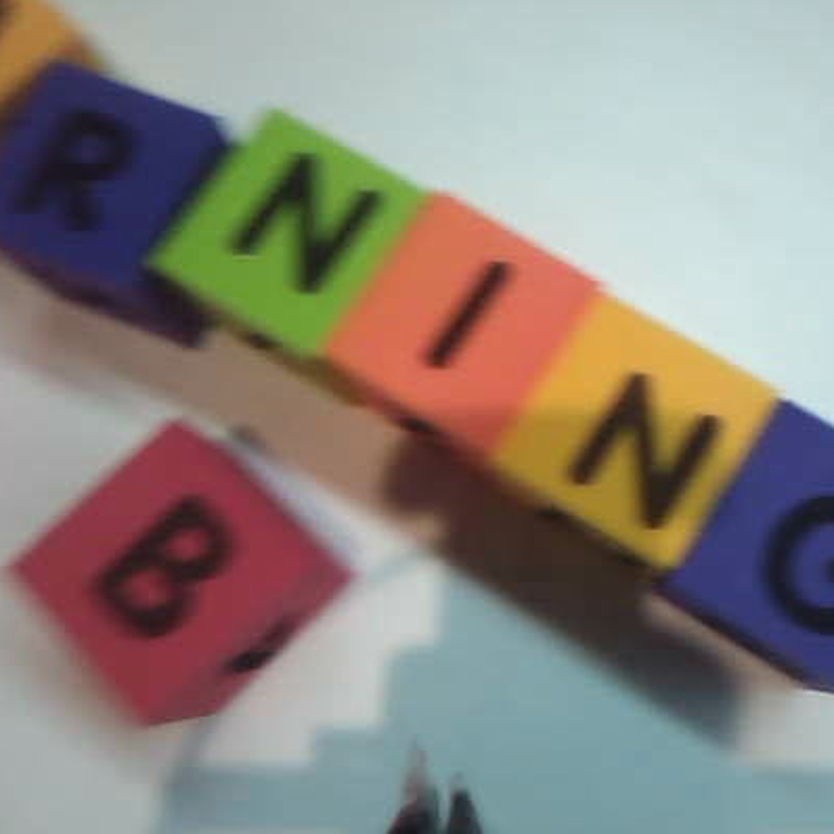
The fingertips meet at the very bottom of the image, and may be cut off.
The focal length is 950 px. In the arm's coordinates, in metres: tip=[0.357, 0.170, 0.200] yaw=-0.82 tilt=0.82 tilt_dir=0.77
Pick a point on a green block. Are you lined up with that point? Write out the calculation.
Green block: pixel (296, 218)
Where the gripper would land if it went straight down: (512, 746)
Offset right in the picture ≈ -0.055 m
Offset up in the picture ≈ 0.128 m
Picture right, in the arm's axes = (cos(yaw), sin(yaw)) = (cos(-0.82), sin(-0.82)) = (0.682, -0.731)
Picture up, in the arm's axes = (-sin(yaw), cos(yaw)) = (0.731, 0.682)
Move = offset right × picture right + offset up × picture up = -0.055 × (0.682, -0.731) + 0.128 × (0.731, 0.682) = (0.056, 0.128) m
Target = tip + move = (0.357, 0.170) + (0.056, 0.128) = (0.413, 0.298) m
Distance to move = √(0.056² + 0.128²) = 0.140 m
Lined up (within 0.02 m)? 0.140 ≥ 0.02, so no
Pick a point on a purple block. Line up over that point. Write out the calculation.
Purple block: pixel (807, 562)
Where the gripper would land if it went straight down: (512, 746)
Offset right in the picture ≈ 0.069 m
Offset up in the picture ≈ 0.043 m
Picture right, in the arm's axes = (cos(yaw), sin(yaw)) = (cos(-0.82), sin(-0.82)) = (0.682, -0.731)
Picture up, in the arm's axes = (-sin(yaw), cos(yaw)) = (0.731, 0.682)
Move = offset right × picture right + offset up × picture up = 0.069 × (0.682, -0.731) + 0.043 × (0.731, 0.682) = (0.078, -0.021) m
Target = tip + move = (0.357, 0.170) + (0.078, -0.021) = (0.435, 0.149) m
Distance to move = √(0.078² + (-0.021)²) = 0.081 m
Lined up before the move (within 0.02 m)? 0.081 ≥ 0.02, so no
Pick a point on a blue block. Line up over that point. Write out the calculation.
Blue block: pixel (95, 166)
Where the gripper would land if it went straight down: (512, 746)
Offset right in the picture ≈ -0.107 m
Offset up in the picture ≈ 0.141 m
Picture right, in the arm's axes = (cos(yaw), sin(yaw)) = (cos(-0.82), sin(-0.82)) = (0.682, -0.731)
Picture up, in the arm's axes = (-sin(yaw), cos(yaw)) = (0.731, 0.682)
Move = offset right × picture right + offset up × picture up = -0.107 × (0.682, -0.731) + 0.141 × (0.731, 0.682) = (0.030, 0.174) m
Target = tip + move = (0.357, 0.170) + (0.030, 0.174) = (0.387, 0.344) m
Distance to move = √(0.030² + 0.174²) = 0.177 m
Lined up before the move (within 0.02 m)? 0.177 ≥ 0.02, so no
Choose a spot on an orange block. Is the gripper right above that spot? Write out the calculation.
Orange block: pixel (468, 311)
Where the gripper would land if it went straight down: (512, 746)
Offset right in the picture ≈ -0.011 m
Offset up in the picture ≈ 0.104 m
Picture right, in the arm's axes = (cos(yaw), sin(yaw)) = (cos(-0.82), sin(-0.82)) = (0.682, -0.731)
Picture up, in the arm's axes = (-sin(yaw), cos(yaw)) = (0.731, 0.682)
Move = offset right × picture right + offset up × picture up = -0.011 × (0.682, -0.731) + 0.104 × (0.731, 0.682) = (0.069, 0.079) m
Target = tip + move = (0.357, 0.170) + (0.069, 0.079) = (0.426, 0.249) m
Distance to move = √(0.069² + 0.079²) = 0.105 m
Lined up (within 0.02 m)? 0.105 ≥ 0.02, so no
